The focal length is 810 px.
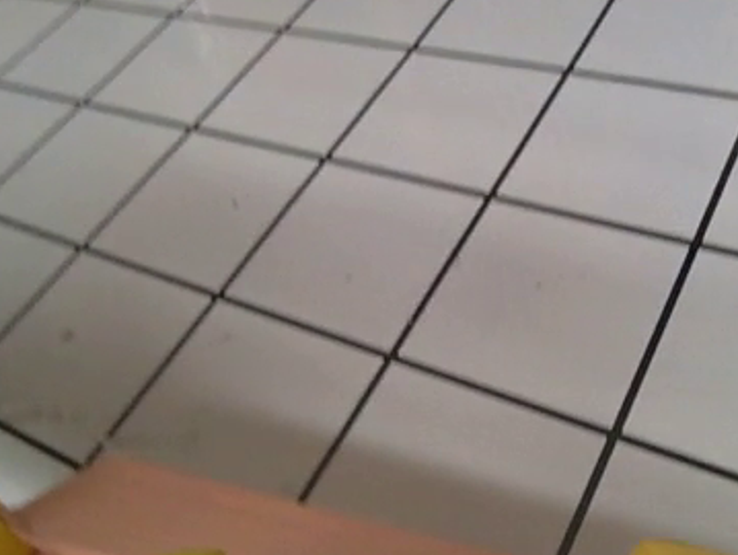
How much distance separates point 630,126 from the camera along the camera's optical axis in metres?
0.403

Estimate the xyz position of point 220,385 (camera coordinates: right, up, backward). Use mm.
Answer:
(-65, -48, -364)

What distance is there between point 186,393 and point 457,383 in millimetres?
123

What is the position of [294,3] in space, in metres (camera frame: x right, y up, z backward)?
(-0.050, 0.188, -0.561)

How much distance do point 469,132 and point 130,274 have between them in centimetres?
19.2

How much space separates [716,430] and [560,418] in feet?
0.188

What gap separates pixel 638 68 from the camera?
1.407 ft

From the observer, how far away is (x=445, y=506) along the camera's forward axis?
0.300m

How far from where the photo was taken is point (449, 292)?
364mm

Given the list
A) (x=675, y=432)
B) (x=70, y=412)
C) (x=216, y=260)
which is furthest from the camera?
(x=216, y=260)

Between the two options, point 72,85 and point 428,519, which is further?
point 72,85

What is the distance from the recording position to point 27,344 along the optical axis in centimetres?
41.3

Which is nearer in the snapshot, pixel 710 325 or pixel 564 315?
pixel 710 325

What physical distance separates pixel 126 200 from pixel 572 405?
282 millimetres

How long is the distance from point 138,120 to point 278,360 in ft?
0.745

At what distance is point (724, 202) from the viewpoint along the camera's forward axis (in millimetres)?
357

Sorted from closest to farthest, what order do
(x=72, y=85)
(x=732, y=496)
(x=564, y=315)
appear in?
(x=732, y=496) < (x=564, y=315) < (x=72, y=85)

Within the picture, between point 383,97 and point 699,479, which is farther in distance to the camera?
point 383,97

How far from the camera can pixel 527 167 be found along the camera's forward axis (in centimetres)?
40.3

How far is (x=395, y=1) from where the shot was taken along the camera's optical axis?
1.745 ft

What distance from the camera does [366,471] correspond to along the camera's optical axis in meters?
0.318

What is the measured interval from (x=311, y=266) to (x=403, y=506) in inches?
5.39

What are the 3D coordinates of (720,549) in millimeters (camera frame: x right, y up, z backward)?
(118, -91, -264)
